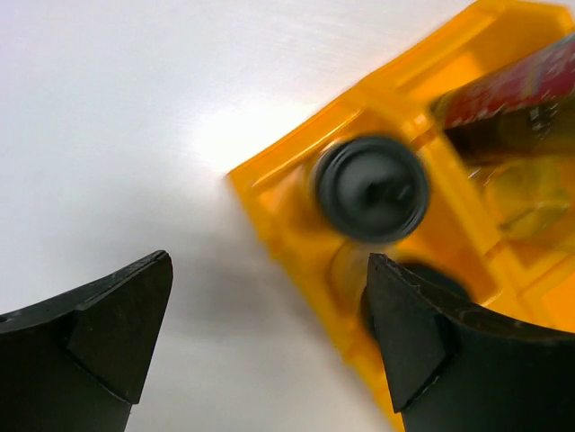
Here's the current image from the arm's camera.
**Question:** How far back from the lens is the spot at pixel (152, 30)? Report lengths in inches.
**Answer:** 11

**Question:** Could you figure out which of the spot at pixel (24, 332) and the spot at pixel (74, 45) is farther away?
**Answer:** spot at pixel (74, 45)

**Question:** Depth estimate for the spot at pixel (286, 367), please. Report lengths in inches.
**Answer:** 12

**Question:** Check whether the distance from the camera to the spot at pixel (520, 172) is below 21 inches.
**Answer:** yes

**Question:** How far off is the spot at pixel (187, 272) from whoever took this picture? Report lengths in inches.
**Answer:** 12

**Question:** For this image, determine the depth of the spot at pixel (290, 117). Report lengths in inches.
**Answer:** 11

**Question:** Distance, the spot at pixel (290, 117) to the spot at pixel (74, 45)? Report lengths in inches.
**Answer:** 7

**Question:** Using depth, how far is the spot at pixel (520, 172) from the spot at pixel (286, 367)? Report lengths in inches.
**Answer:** 10

